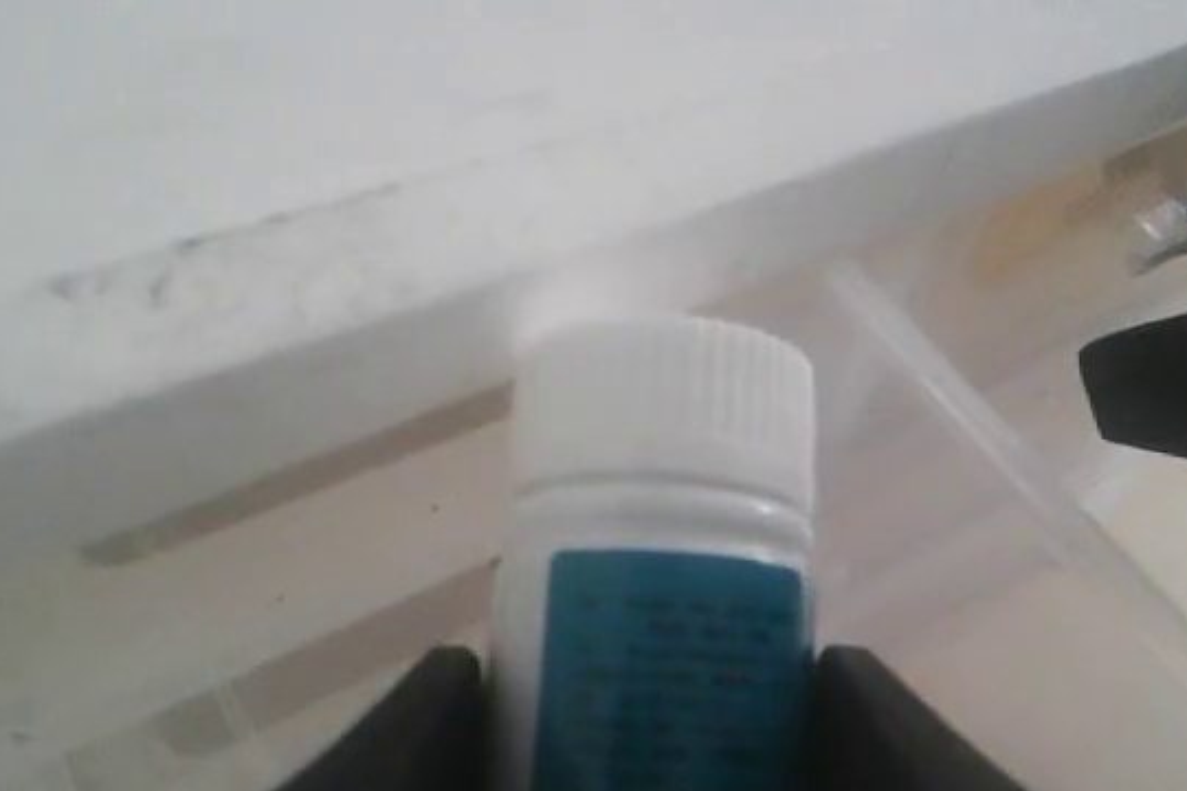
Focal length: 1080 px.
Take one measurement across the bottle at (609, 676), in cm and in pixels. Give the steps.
Physical size ≈ 3.2 cm
Opposite edges: (490, 666), (808, 693)
Size in pixels = √((808 − 490)² + (693 − 666)²) = 319 px
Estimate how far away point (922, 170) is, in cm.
16.4
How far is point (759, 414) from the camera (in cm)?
11.4
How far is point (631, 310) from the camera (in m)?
0.146
